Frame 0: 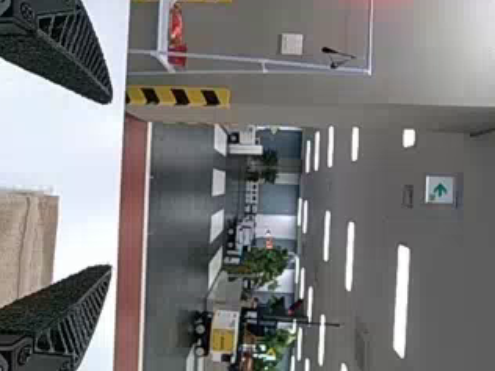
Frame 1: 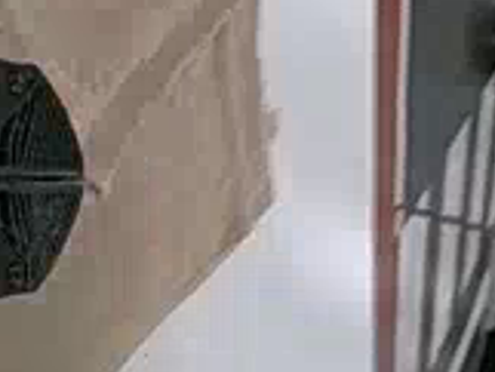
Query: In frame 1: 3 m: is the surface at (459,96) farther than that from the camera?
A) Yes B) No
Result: A)
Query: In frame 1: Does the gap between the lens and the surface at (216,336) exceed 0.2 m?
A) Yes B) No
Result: A)
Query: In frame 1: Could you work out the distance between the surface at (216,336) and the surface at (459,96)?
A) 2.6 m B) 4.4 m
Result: B)
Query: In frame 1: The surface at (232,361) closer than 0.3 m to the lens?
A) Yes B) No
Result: B)
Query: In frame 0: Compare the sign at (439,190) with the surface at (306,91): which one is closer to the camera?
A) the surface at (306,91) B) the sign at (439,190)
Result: A)
